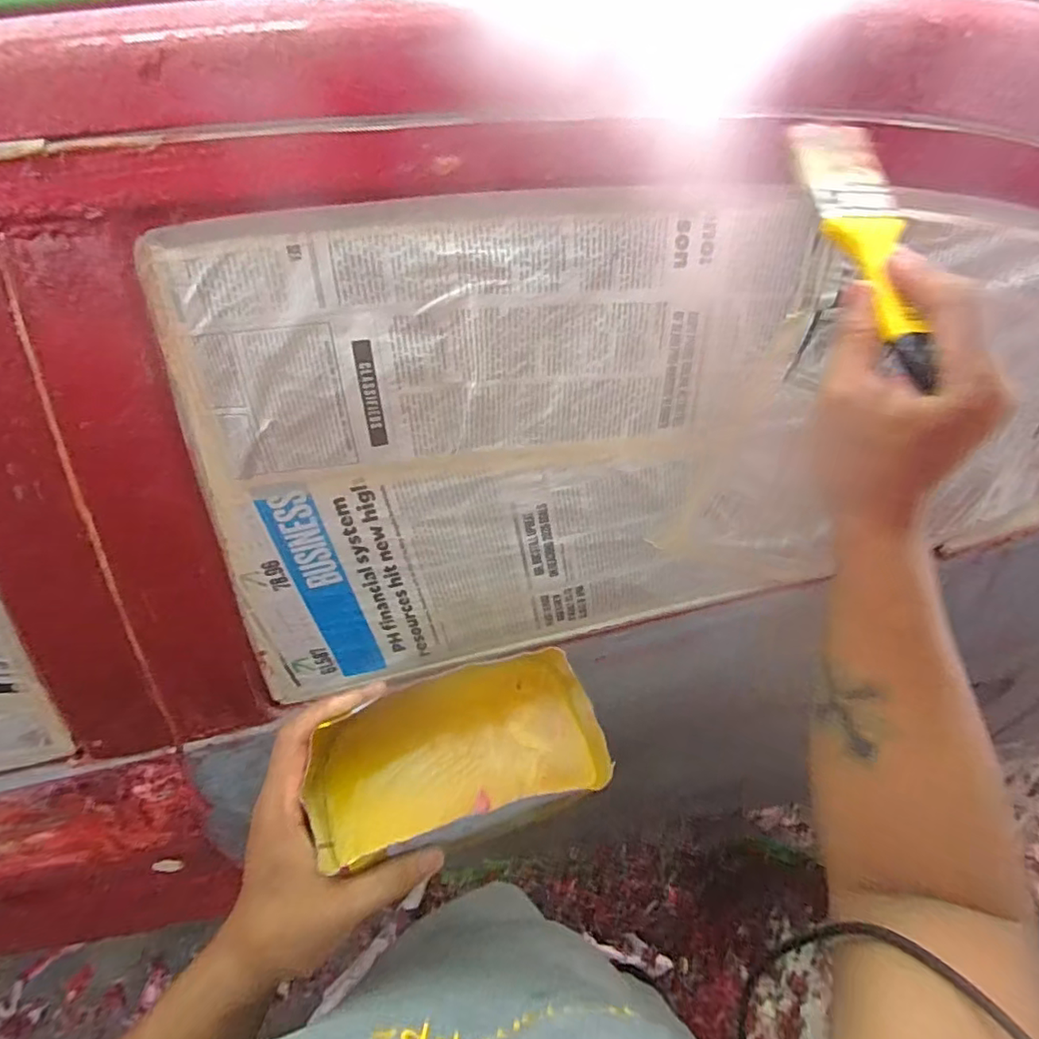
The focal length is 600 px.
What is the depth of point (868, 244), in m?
0.32
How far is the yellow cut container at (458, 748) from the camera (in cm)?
39.7
